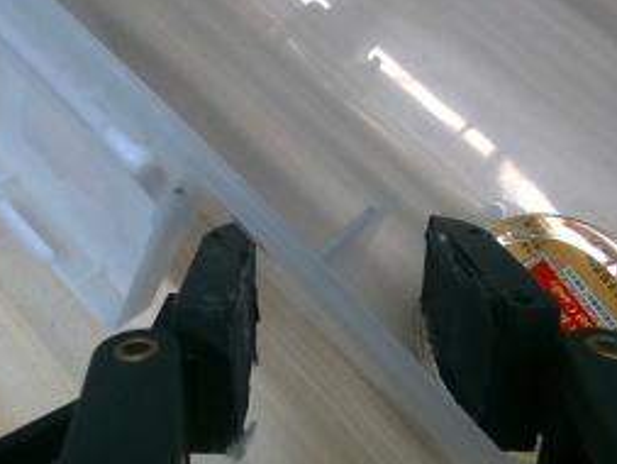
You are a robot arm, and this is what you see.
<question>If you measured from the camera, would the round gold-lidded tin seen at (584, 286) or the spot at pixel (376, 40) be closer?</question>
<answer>round gold-lidded tin seen at (584, 286)</answer>
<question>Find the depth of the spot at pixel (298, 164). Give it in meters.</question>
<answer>0.189</answer>
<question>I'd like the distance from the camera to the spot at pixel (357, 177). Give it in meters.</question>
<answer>0.187</answer>
